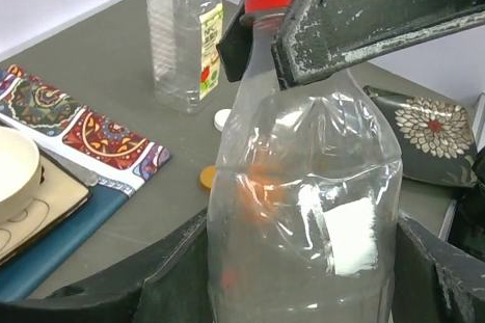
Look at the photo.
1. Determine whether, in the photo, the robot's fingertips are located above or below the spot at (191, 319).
Above.
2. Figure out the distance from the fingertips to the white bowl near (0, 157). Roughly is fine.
Approximately 438 millimeters.
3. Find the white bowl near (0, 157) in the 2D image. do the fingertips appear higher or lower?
Lower.
